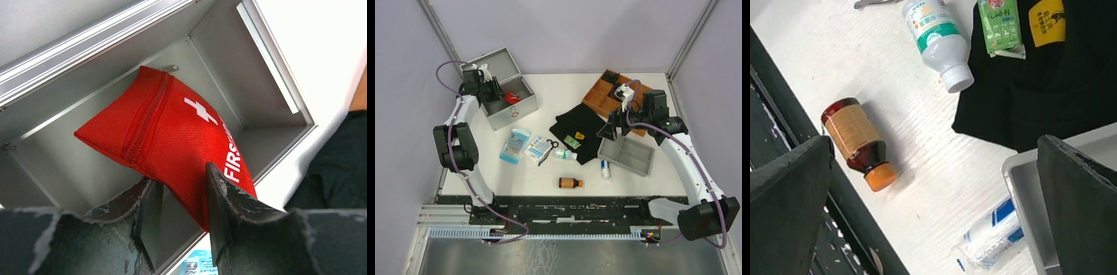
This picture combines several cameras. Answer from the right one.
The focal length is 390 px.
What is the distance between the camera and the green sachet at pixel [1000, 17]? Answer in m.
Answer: 0.346 m.
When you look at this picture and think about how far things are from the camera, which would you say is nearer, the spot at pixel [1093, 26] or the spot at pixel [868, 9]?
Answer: The spot at pixel [1093, 26].
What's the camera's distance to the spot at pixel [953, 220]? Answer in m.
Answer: 0.397 m.
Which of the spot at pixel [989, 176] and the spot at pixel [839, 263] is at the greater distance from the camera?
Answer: The spot at pixel [839, 263].
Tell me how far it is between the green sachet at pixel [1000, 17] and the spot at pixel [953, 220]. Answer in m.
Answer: 0.201 m.
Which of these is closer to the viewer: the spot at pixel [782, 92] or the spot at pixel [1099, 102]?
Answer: The spot at pixel [1099, 102].
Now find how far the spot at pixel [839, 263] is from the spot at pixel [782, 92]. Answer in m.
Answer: 0.221 m.
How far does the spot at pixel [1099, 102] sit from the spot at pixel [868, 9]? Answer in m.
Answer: 0.279 m.
